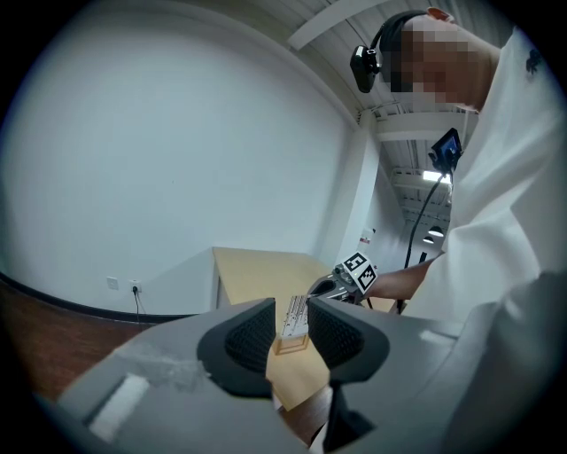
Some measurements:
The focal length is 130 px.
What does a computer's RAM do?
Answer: It temporarily holds the data and programs the computer is currently using.
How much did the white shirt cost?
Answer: The photo can't tell that.
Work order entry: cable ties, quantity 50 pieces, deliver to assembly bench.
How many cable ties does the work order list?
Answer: 50 pieces
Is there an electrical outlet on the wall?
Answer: Yes, low on the left.
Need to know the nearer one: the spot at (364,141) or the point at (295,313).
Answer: point at (295,313)
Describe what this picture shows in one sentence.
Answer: A wide-angle gripper view shows a person in a white shirt with a head-mounted device working at a table in a room with plain pale walls.
